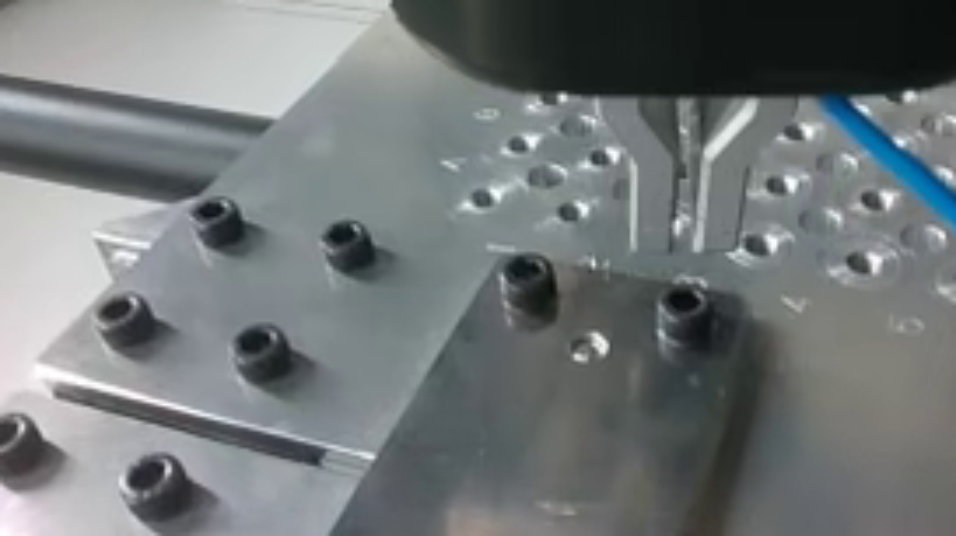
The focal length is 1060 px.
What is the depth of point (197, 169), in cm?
29.9
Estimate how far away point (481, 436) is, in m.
0.17
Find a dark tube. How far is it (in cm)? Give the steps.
Pixel: (40, 131)
Edges: (46, 179), (61, 85)
Apparent size = sqrt((61 - 46)**2 + (179 - 85)**2) = 95 px
Actual size ~ 2.8 cm
Distance = focal length * actual size / apparent size = 1060 * 2.8 / 95 = 31.2 cm
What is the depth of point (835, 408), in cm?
17.8
